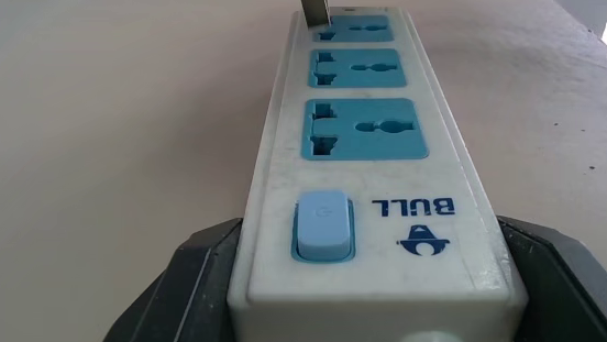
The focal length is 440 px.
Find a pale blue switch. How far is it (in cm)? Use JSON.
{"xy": [322, 230], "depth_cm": 8.5}
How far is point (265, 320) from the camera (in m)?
0.081
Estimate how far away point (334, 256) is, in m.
0.083
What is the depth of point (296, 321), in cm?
8.1
